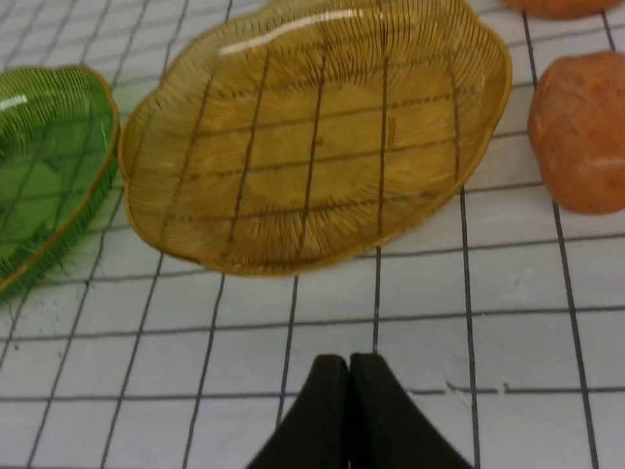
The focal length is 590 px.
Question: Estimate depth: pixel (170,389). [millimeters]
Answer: 331

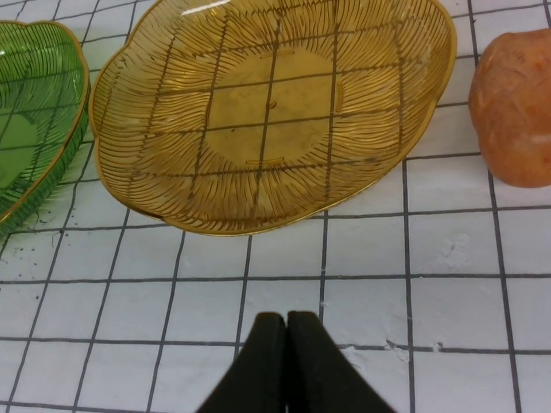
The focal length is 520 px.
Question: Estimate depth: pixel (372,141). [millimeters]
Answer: 345

